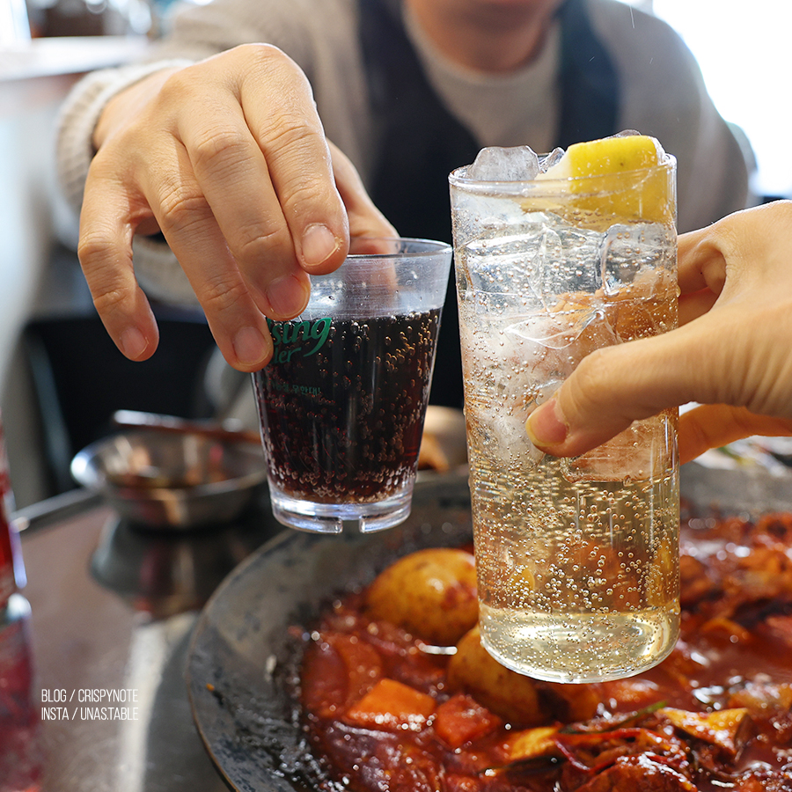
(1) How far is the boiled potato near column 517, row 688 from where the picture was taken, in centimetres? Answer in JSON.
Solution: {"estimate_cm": 43.1}
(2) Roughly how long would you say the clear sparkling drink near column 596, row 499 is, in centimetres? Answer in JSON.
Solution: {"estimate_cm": 13.9}
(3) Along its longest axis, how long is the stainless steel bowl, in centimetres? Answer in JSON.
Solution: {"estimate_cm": 10.7}
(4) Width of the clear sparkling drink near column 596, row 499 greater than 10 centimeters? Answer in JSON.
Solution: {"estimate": false}
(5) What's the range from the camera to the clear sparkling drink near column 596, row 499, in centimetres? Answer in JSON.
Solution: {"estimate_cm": 34.2}
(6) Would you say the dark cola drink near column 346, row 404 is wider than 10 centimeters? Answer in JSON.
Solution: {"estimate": false}
